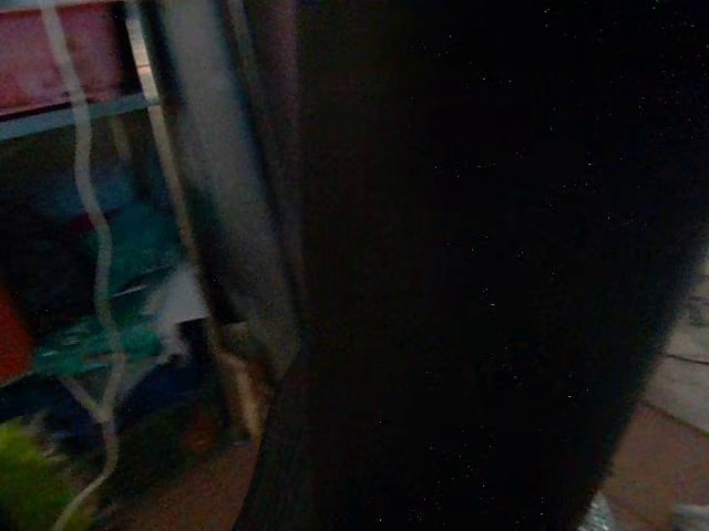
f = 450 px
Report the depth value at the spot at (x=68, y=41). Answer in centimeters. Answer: 59.1 cm
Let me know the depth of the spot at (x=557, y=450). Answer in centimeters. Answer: 6.3 cm
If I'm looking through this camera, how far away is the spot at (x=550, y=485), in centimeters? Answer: 6.5 cm
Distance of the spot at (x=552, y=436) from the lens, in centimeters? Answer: 6.2 cm
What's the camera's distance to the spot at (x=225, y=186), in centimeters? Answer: 73.1 cm
